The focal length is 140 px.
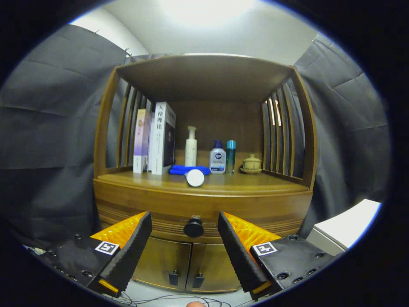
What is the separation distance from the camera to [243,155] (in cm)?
62.2

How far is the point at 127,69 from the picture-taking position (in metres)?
0.32

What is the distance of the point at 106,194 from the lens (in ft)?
0.85

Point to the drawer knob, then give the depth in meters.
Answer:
[193, 227], 0.201 meters

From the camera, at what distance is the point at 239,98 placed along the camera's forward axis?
58.8 cm

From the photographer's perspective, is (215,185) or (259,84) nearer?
(215,185)

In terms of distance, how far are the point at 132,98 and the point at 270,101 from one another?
55.6cm

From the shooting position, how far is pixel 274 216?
0.25 metres

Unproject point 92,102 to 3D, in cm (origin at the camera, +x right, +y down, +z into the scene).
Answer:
(-80.1, -45.1, 70.2)

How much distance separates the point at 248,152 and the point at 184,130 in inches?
12.66

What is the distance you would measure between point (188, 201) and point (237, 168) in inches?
15.91

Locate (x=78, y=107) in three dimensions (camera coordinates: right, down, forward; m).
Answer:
(-0.830, -0.376, 0.595)

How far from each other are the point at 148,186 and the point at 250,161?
1.289 feet

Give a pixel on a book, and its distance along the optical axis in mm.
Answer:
[162, 138], 421 mm

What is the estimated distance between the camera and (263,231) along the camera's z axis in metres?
0.09

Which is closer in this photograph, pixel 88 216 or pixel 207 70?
pixel 207 70

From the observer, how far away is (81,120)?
0.63 meters

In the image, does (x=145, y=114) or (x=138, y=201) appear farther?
(x=145, y=114)

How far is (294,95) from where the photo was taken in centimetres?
116.9
